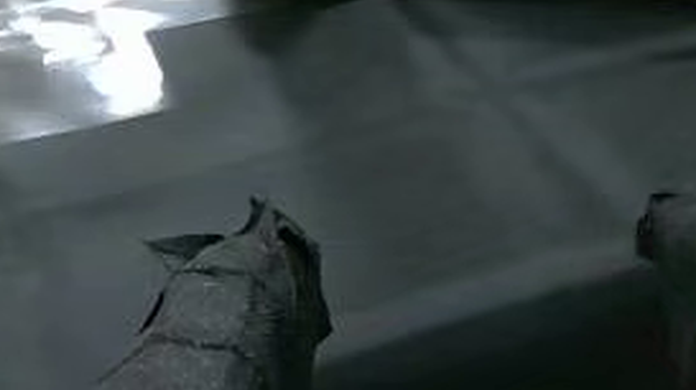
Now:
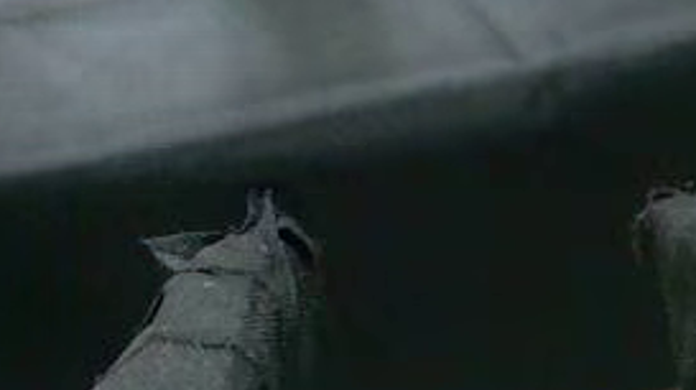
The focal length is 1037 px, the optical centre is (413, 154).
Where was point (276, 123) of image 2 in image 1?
[402, 336]
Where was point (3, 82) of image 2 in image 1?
[79, 291]
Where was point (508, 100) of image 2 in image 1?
[644, 293]
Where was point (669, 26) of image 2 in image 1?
out of view
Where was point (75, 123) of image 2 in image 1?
hidden
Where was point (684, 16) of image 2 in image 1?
out of view
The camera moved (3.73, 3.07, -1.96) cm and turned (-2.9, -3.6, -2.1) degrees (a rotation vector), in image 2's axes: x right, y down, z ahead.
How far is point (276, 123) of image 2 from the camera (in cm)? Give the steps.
Same point in image 1: (402, 336)
Lens distortion: small
Without the rotation = (402, 336) rotated by (2.9, 3.6, 2.1) degrees = (461, 283)
Shift in x = 461 - 276 = 185 px
Pixels from centre = 461 - 413 = 48 px
Depth = (focal length * move right - pixels from centre * move ahead) / shift = (1037 * 3.73 - 48 * (-1.96)) / 185 = (3868.01 - (-94.08)) / 185 = 3962.09 / 185 = 21.4 cm
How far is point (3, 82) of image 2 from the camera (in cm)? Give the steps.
Same point in image 1: (79, 291)
Lens distortion: small
Without the rotation = (79, 291) rotated by (2.9, 3.6, 2.1) degrees = (147, 225)
Shift in x = 147 - 3 = 144 px
Pixels from centre = 147 - 413 = -266 px
Depth = (focal length * move right - pixels from centre * move ahead) / shift = (1037 * 3.73 - (-266) * (-1.96)) / 144 = (3868.01 - 521.36) / 144 = 3346.65 / 144 = 23.2 cm
